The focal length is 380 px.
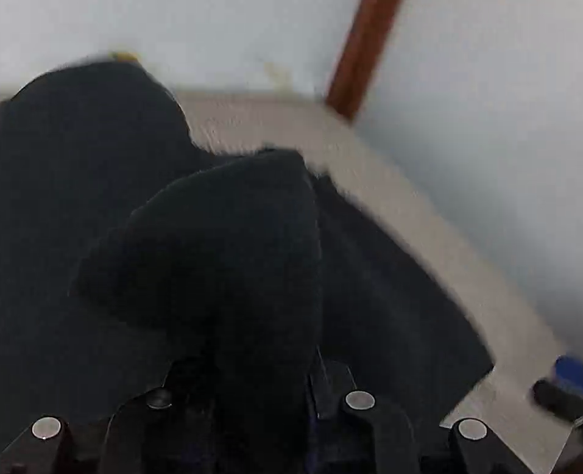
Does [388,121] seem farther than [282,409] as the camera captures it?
Yes

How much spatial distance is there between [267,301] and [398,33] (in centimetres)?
69.8

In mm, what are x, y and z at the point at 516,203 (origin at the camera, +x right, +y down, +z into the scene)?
(367, -51, 528)

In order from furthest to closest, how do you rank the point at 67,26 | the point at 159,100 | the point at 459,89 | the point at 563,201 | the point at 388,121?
the point at 388,121
the point at 459,89
the point at 563,201
the point at 67,26
the point at 159,100

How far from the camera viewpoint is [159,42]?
478 millimetres

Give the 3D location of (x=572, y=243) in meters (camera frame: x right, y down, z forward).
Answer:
(0.437, 0.013, 0.457)

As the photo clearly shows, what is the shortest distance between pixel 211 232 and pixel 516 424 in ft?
1.00

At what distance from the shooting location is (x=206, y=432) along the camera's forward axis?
6.6 cm

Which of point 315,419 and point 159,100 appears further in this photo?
point 159,100

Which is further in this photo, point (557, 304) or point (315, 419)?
point (557, 304)

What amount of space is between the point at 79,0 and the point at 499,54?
0.63m

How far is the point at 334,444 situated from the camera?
0.07m

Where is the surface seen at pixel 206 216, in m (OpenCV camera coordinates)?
(-0.021, -0.005, 0.089)

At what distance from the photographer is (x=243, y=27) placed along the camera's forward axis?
540 mm

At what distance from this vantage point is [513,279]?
552 mm

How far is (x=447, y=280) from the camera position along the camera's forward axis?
1.191ft

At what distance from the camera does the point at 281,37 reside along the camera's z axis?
595 millimetres

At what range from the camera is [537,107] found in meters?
0.46

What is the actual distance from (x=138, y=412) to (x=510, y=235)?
625mm

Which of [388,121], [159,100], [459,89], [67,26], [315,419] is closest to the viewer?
[315,419]

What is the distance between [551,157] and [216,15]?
1.842ft

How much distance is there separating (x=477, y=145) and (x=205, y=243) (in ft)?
1.97

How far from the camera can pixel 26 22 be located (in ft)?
1.11
